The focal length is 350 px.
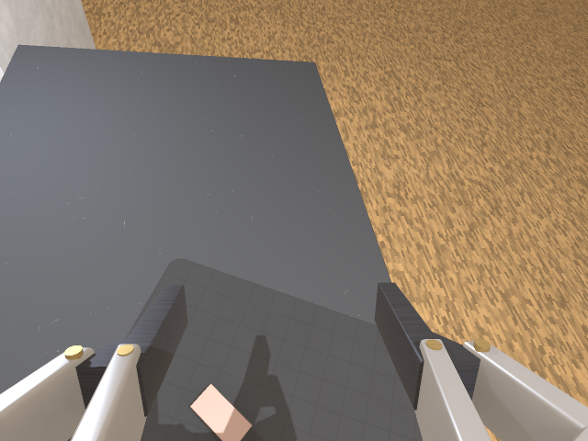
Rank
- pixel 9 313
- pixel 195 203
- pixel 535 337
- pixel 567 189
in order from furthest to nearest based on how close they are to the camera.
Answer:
pixel 567 189 → pixel 535 337 → pixel 195 203 → pixel 9 313

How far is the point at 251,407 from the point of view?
32.8cm

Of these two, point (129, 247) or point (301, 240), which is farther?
point (301, 240)

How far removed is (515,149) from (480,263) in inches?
39.48

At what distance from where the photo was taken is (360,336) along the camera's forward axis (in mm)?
385

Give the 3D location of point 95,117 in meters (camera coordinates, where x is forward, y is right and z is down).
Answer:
(0.509, -0.292, -0.152)

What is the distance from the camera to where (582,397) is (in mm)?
1331

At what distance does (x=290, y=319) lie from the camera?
1.256 feet

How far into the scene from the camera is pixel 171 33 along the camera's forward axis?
2281mm

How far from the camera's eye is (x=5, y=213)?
400 mm

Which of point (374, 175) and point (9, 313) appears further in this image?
point (374, 175)

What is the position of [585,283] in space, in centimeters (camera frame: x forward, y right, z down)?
(165.4, 139.4, 30.1)

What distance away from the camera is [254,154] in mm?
518

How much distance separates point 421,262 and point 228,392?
139.1 cm

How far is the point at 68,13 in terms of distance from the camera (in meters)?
1.31

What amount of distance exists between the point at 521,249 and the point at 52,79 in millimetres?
1936

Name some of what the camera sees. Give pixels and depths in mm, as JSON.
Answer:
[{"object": "block", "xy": [220, 415], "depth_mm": 308}]

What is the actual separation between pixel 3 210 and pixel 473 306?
5.222 feet
